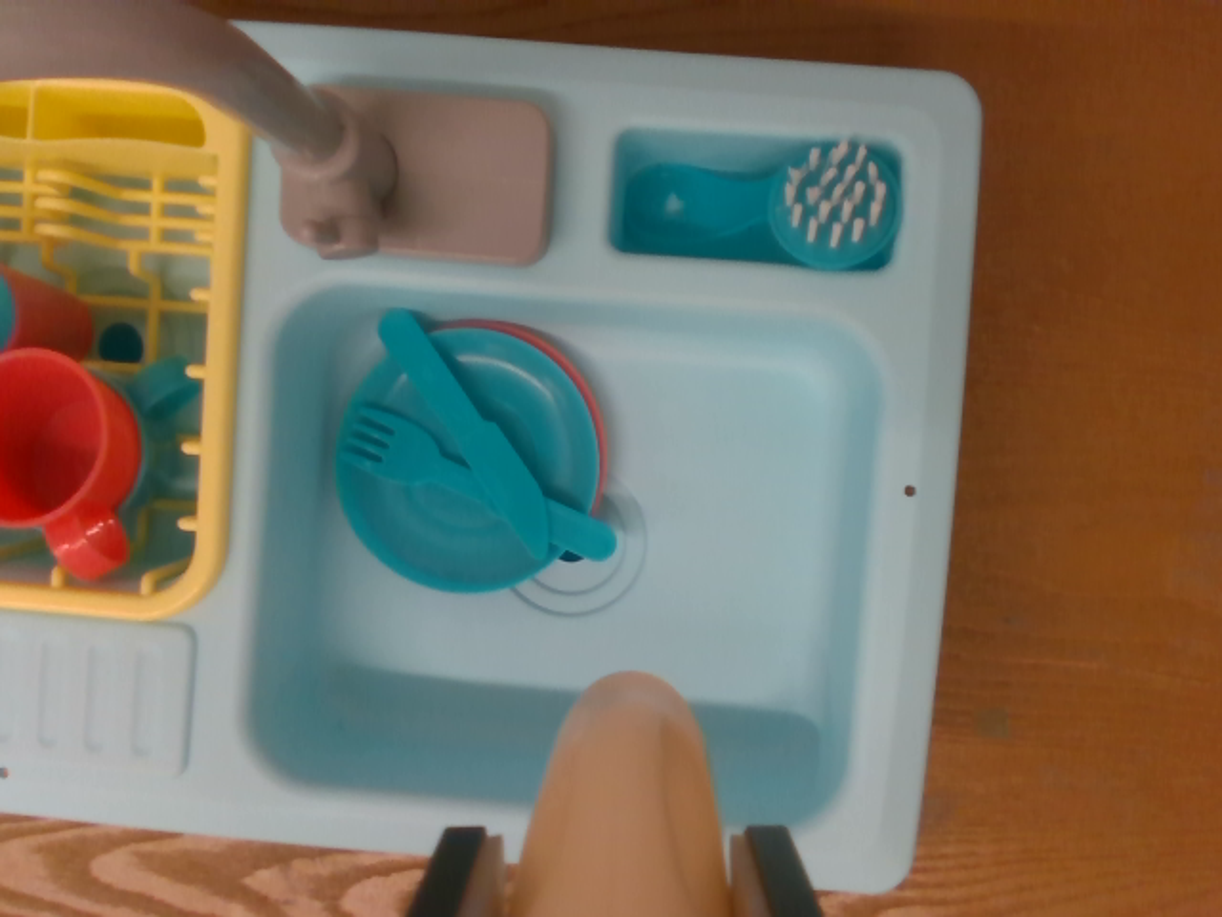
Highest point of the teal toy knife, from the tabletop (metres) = 0.060
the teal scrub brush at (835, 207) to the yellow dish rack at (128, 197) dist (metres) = 0.246
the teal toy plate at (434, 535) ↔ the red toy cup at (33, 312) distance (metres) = 0.155
